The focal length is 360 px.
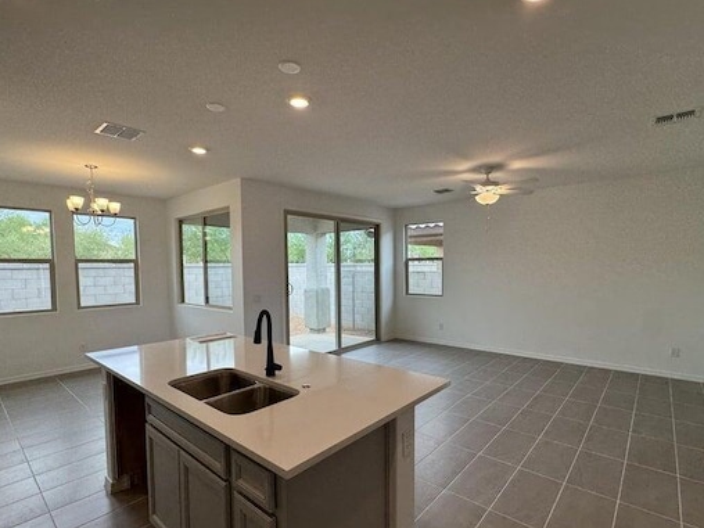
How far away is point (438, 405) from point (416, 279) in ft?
11.6

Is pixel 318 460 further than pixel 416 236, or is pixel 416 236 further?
pixel 416 236

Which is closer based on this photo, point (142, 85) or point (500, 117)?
point (142, 85)

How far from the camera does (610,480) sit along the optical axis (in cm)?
234

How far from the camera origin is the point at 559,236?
5.25m

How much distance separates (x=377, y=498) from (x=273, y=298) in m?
3.74

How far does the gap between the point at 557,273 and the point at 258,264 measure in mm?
4273

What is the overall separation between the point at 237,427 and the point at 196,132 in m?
2.67

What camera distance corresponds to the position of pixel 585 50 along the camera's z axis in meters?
2.01

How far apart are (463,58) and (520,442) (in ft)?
9.21

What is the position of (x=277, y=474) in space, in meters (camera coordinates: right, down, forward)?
(-0.23, 0.65, 1.07)

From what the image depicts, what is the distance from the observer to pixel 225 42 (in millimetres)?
1924

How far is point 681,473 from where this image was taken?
7.84 ft

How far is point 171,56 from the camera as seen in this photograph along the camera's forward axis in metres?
2.05

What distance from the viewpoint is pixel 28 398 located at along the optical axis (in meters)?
4.01

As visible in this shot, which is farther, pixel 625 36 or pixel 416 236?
pixel 416 236

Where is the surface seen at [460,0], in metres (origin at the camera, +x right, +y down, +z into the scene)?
(0.47, -1.14, 1.64)

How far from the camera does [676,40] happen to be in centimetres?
192

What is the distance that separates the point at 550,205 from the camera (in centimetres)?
533

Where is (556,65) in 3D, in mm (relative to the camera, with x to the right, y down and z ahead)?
(1180, -1134, 2156)

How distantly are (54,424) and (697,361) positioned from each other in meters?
7.00

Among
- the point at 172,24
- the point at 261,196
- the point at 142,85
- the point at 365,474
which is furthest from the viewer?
the point at 261,196

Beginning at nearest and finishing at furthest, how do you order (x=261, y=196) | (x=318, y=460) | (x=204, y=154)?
(x=318, y=460) → (x=204, y=154) → (x=261, y=196)
